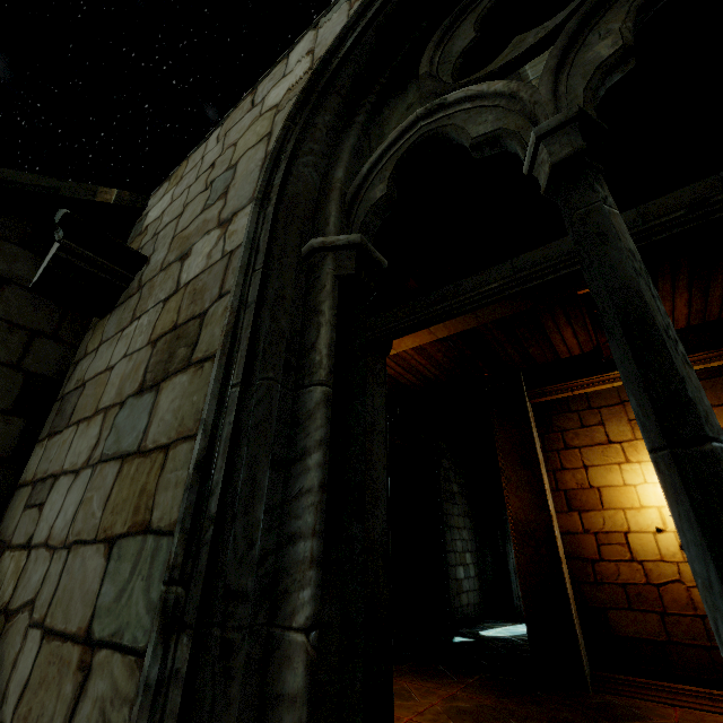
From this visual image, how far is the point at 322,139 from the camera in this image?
6.72 feet

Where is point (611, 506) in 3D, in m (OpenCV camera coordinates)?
(4.21, 2.44, 6.09)

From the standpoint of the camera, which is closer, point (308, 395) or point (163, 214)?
point (308, 395)

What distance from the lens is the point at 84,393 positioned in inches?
105

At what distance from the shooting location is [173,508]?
134 centimetres

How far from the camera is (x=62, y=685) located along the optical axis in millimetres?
1319

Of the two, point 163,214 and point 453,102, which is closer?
point 453,102

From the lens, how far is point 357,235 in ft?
5.54

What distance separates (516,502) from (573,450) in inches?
56.7

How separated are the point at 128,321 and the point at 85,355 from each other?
2.67 ft

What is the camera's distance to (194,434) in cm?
148

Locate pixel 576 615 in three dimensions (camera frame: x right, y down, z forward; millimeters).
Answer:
(3428, 4039, 5758)

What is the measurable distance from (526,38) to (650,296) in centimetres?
148

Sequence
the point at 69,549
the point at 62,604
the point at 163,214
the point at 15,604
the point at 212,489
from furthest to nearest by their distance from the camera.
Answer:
the point at 163,214, the point at 15,604, the point at 69,549, the point at 62,604, the point at 212,489

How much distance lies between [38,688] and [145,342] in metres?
1.65

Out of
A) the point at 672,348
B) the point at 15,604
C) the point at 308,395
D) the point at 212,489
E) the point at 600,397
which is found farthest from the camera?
the point at 600,397

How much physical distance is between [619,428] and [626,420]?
180 mm

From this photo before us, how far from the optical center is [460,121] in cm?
170

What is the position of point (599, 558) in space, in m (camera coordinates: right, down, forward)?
(3.90, 3.23, 5.92)

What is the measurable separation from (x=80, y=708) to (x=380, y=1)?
3552mm

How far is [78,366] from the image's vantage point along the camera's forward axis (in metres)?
3.13

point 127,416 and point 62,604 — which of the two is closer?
point 62,604

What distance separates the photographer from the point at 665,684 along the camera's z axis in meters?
4.93
